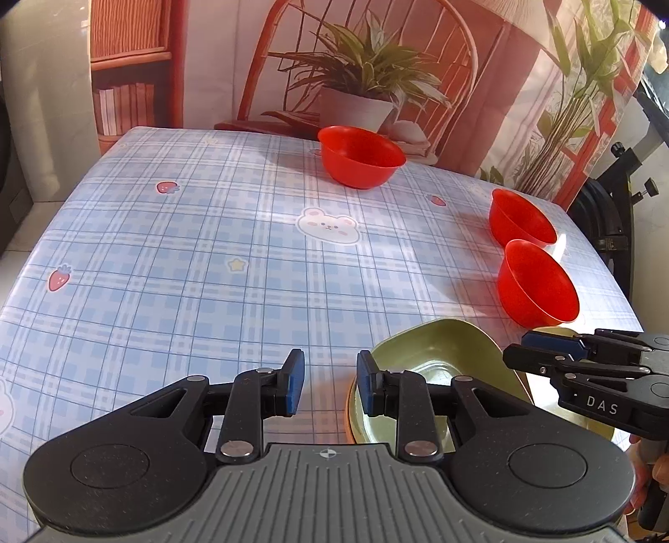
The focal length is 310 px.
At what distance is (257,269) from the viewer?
26.8 centimetres

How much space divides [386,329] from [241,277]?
0.426ft

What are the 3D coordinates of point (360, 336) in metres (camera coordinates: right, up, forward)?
(0.026, -0.044, 0.249)

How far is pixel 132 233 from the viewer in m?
0.260

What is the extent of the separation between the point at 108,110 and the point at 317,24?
1.370 feet

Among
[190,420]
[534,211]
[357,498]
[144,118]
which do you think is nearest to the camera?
[357,498]

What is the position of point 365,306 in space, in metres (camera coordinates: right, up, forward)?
(0.032, -0.021, 0.269)

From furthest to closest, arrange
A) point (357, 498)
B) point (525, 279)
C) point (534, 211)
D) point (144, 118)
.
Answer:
1. point (144, 118)
2. point (534, 211)
3. point (525, 279)
4. point (357, 498)

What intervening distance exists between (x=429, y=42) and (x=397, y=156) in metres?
0.272

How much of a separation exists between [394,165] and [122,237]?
33.1 centimetres

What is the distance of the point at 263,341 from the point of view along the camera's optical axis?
8.92 inches

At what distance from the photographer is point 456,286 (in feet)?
1.029

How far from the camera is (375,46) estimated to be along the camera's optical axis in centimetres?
42.1

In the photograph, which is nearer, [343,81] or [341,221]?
[341,221]

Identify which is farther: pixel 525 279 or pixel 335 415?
pixel 525 279

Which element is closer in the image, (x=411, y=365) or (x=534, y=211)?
(x=411, y=365)

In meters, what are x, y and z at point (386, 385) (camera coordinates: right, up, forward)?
(0.020, -0.036, 0.103)

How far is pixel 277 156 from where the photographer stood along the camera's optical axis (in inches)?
15.81

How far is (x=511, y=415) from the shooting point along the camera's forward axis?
0.070m

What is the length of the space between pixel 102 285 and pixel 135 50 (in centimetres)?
44.8

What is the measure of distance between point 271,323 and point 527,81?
684 mm

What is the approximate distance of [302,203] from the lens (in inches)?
13.51

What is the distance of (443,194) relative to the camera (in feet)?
1.449
